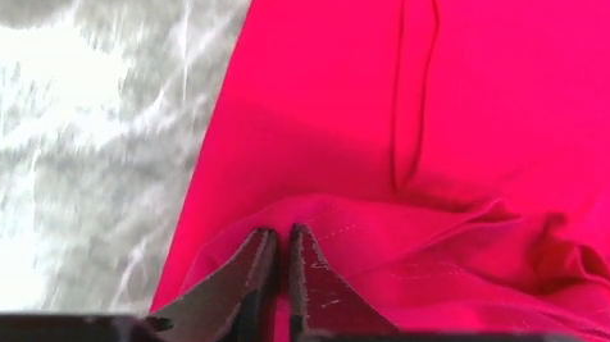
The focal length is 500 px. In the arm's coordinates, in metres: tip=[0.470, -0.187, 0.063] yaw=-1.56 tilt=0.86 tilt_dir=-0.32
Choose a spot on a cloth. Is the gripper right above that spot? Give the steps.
Cloth: at (470, 87)
Going straight down, the gripper lands at: (250, 212)
Gap right in the image ≈ 0.092 m
Gap up in the image ≈ 0.050 m
Image right, in the arm's axes = (cos(yaw), sin(yaw)) = (cos(-1.56), sin(-1.56)) = (0.011, -1.000)
Image up, in the arm's axes = (-sin(yaw), cos(yaw)) = (1.000, 0.011)
Move = gap right · image right + gap up · image up = 0.092 · (0.011, -1.000) + 0.050 · (1.000, 0.011) = (0.051, -0.091) m
Goal = tip + move = (0.470, -0.187) + (0.051, -0.091) = (0.521, -0.278) m
Length of the move = √(0.051² + (-0.091)²) = 0.104 m
Lined up (within 0.02 m)? 0.104 ≥ 0.02, so no
